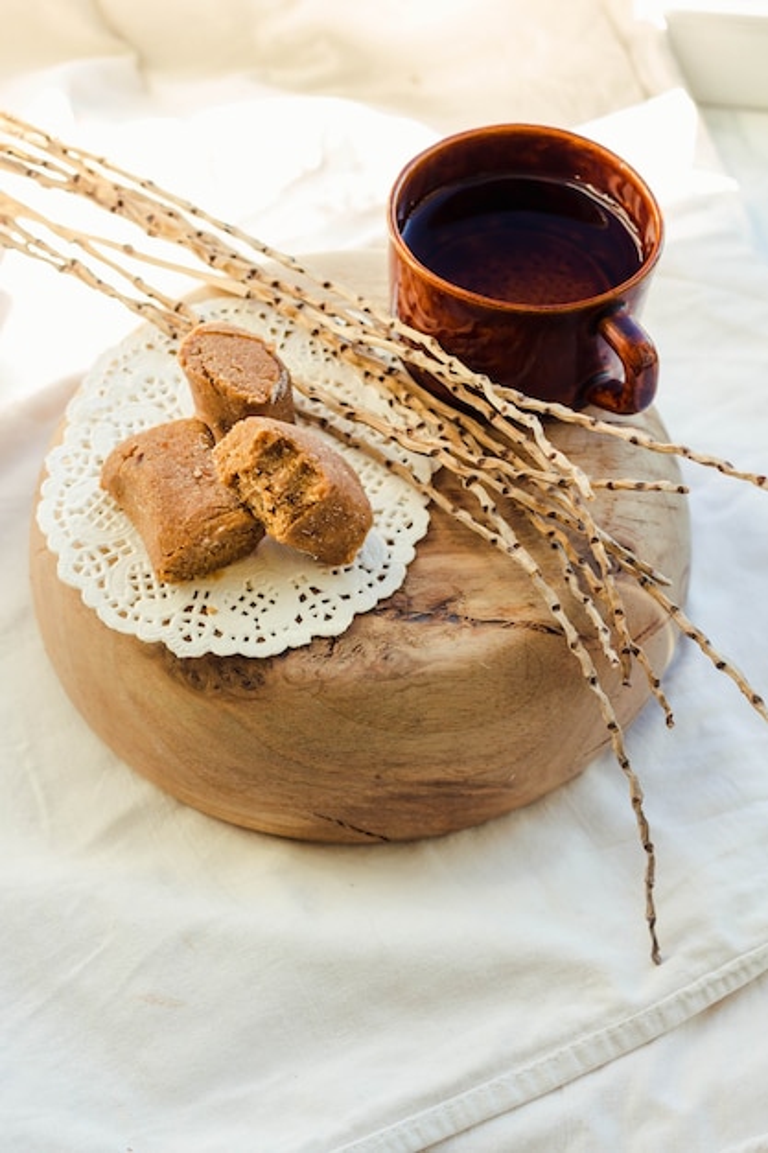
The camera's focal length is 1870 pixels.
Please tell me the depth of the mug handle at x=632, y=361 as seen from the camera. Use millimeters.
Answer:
The range from the camera to the mug handle at x=632, y=361 is 563 mm.
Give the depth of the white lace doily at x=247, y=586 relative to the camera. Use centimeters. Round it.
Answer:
The distance from the camera to the white lace doily at x=247, y=586 is 56 cm.
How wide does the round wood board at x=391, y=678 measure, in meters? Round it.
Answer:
Measured across, the round wood board at x=391, y=678 comes to 0.18 m.
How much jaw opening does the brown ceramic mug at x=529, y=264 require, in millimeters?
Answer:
The brown ceramic mug at x=529, y=264 measures 94 mm across.
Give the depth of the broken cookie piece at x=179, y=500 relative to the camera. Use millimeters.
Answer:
The distance from the camera to the broken cookie piece at x=179, y=500 is 557 mm.
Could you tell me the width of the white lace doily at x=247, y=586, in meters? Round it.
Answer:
The physical width of the white lace doily at x=247, y=586 comes out to 0.11 m.
